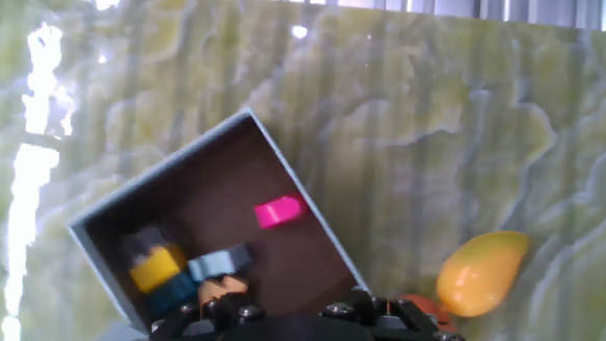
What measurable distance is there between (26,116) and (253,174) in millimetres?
187

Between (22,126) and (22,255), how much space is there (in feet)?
0.334

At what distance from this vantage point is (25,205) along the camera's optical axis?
0.370 meters

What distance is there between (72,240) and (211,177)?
11.9cm

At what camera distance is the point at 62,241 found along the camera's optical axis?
1.207 ft

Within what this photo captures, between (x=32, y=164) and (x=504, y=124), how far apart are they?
370mm

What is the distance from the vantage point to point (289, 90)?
0.367 metres

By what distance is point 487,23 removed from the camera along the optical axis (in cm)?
36.4

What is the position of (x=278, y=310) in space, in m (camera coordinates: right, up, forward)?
(-0.019, -0.107, 0.359)

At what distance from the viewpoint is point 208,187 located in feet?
1.199

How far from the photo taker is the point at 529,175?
0.359m

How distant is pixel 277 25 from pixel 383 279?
8.47 inches

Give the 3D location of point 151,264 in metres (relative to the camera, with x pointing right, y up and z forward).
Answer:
(-0.111, -0.068, 0.342)

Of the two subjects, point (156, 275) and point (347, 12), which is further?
point (347, 12)

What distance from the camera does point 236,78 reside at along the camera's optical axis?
0.368 m

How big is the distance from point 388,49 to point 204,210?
7.53 inches

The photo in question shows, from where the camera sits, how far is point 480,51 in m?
0.363

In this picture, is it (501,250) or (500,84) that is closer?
(501,250)

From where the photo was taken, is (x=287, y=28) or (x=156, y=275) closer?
(x=156, y=275)

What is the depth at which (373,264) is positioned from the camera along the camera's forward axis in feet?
1.182

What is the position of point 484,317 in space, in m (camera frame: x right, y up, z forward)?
(0.138, -0.112, 0.356)
